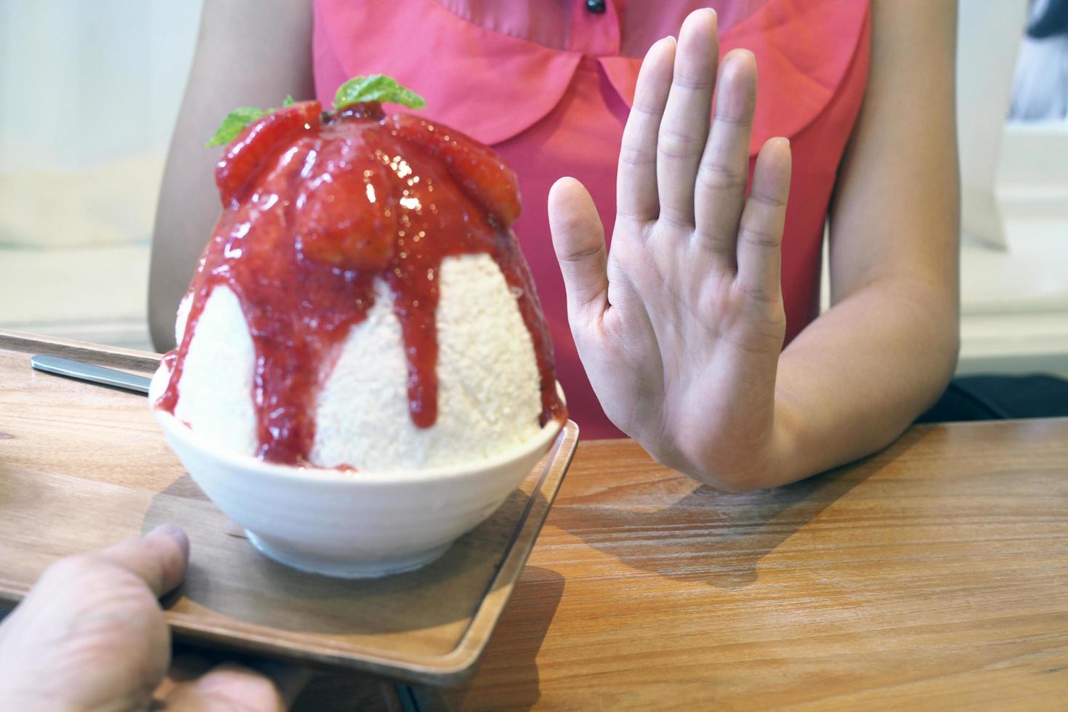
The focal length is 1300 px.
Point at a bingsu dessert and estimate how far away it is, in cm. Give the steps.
Location: (362, 297)
Edge pixels: (301, 102), (413, 470)
Size in pixels = sqrt((413 - 301)**2 + (470 - 102)**2) = 385 px
Real size ~ 14.0 cm
Distance from the camera = focal length * real size / size in pixels = 1300 * 14.0 / 385 = 47.3 cm
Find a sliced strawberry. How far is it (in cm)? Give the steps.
Location: (346, 207)
Edge pixels: (338, 140), (354, 269)
Size in pixels = sqrt((354 - 338)**2 + (269 - 140)**2) = 130 px
Real size ~ 4.6 cm
Distance from the camera = focal length * real size / size in pixels = 1300 * 4.6 / 130 = 46.0 cm
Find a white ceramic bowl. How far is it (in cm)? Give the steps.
Location: (352, 504)
Edge pixels: (201, 488), (495, 507)
Size in pixels = sqrt((495 - 201)**2 + (507 - 488)**2) = 295 px
Real size ~ 10.8 cm
Distance from the camera = focal length * real size / size in pixels = 1300 * 10.8 / 295 = 47.6 cm
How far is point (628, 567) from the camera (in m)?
0.591
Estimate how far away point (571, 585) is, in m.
0.575
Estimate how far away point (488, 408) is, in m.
0.485
